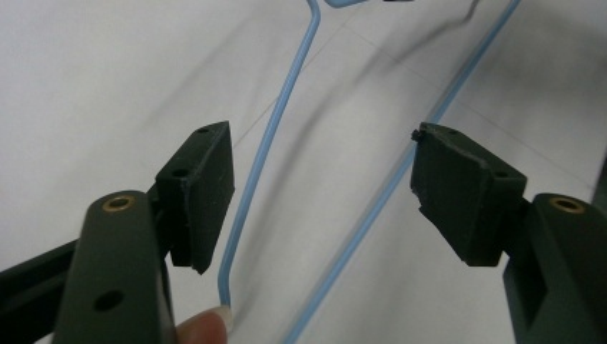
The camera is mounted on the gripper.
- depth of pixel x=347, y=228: 17.3 cm
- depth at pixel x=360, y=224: 17.5 cm
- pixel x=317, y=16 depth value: 21.9 cm
